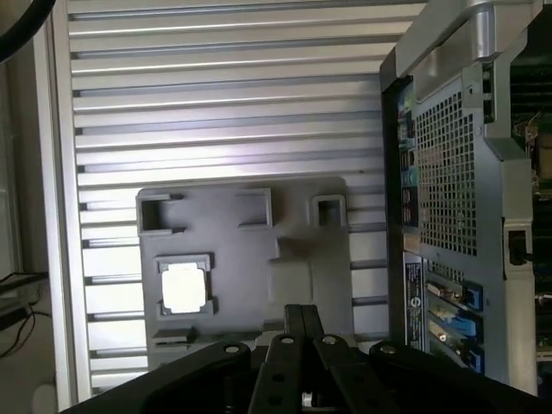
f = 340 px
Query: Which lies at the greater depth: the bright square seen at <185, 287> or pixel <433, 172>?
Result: The bright square seen at <185, 287> is deeper.
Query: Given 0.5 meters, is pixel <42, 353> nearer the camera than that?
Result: No
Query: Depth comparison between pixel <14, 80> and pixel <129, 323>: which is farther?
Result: Pixel <14, 80> sits farther back.
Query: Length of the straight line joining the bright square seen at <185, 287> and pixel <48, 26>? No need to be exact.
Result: Looks like 0.31 meters.
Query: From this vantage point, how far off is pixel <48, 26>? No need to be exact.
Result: About 0.35 meters from the camera.
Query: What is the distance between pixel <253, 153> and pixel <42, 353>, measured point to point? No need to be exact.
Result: It's about 1.29 meters.
